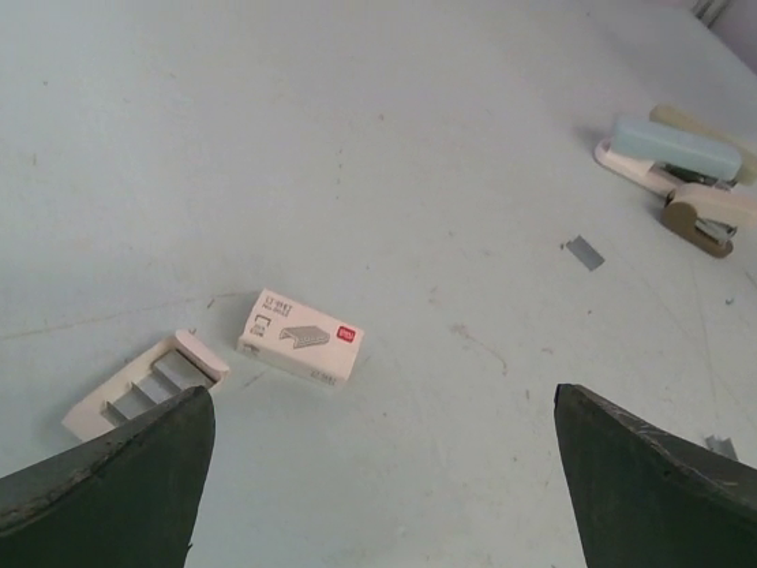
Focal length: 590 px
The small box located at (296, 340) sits 13.5 cm from the gripper's fingertips.
